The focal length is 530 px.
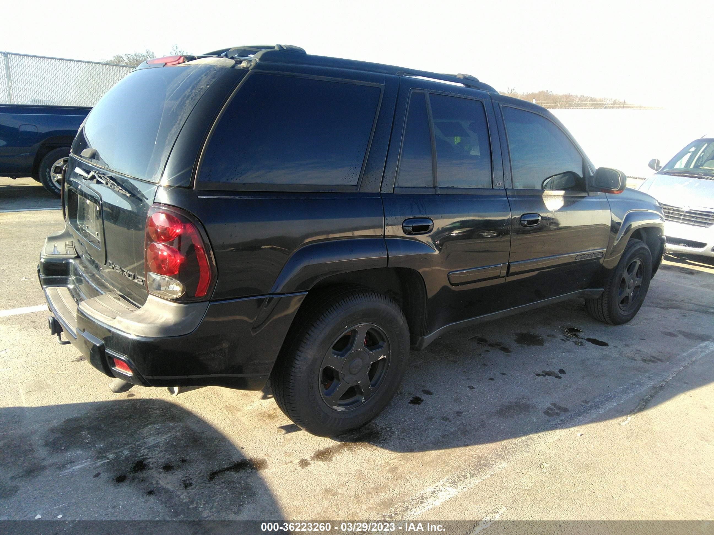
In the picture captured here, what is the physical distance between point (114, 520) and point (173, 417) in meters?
0.80

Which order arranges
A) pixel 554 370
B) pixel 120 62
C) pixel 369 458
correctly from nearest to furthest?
pixel 369 458
pixel 554 370
pixel 120 62

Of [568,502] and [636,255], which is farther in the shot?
[636,255]

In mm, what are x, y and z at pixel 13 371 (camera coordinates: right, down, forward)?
(-2168, 656, 3354)

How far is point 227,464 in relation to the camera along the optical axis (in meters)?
2.65

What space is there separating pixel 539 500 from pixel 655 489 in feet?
2.16

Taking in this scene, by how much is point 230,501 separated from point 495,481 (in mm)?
1299

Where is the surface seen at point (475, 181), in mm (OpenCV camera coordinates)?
(756, -549, 3379)

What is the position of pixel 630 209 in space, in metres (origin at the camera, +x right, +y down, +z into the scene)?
(2.36, -0.51, 4.59)

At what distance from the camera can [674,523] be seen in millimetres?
2486

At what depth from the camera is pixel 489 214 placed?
3371 mm

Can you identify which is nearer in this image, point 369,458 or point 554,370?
point 369,458

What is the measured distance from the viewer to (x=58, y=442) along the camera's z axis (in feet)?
8.87

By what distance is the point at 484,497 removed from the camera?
101 inches

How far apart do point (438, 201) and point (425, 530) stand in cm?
173

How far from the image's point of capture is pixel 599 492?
2.65m

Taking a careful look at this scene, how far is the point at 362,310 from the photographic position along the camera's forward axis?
9.08 ft

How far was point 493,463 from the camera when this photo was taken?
2.81 m

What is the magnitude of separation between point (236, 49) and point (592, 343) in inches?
143

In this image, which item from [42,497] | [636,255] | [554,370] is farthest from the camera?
[636,255]

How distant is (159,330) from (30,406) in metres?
1.34

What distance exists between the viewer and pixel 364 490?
2553mm

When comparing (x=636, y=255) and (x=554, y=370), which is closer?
(x=554, y=370)
